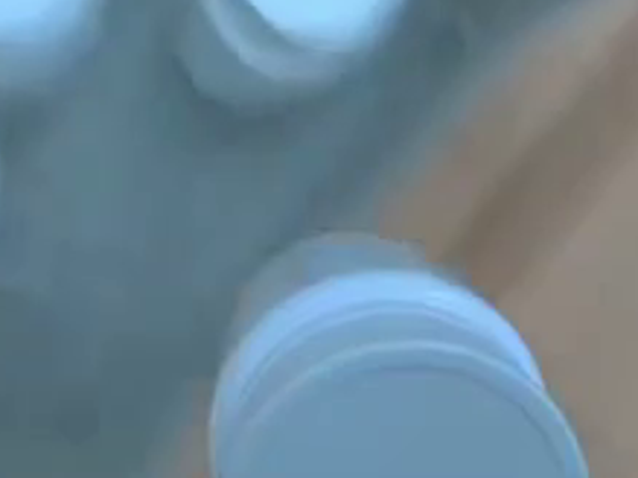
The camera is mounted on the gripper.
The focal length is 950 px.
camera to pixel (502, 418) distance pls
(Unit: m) about 0.085 meters
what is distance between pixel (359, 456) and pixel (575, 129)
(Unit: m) about 0.231 meters
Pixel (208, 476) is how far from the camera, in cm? about 25.3 centimeters
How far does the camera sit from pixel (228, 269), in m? about 0.258 meters
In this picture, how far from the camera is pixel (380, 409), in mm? about 85 millimeters
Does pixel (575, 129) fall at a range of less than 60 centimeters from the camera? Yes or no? yes
